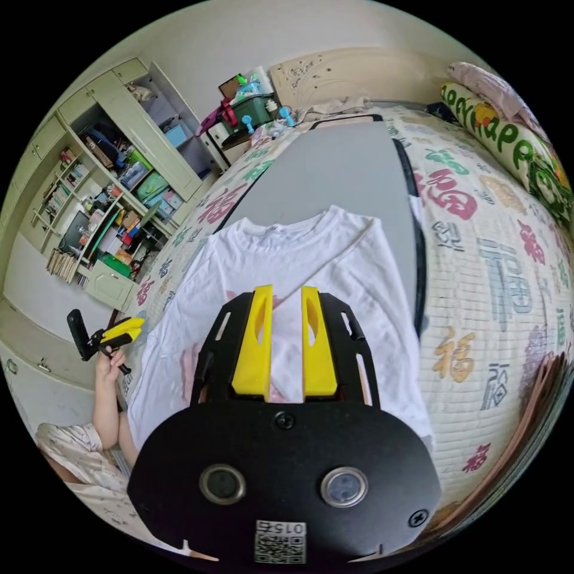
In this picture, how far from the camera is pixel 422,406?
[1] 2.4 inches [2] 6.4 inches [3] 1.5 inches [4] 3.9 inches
2

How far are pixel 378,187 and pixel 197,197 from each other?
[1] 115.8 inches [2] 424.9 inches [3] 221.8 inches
1

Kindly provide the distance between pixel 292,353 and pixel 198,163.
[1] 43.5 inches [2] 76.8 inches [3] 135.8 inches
3

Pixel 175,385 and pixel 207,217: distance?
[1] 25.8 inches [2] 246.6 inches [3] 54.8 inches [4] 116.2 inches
1

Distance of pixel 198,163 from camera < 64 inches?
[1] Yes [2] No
2

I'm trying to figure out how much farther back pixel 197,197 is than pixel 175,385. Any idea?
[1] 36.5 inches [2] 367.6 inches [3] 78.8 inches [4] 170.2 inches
3

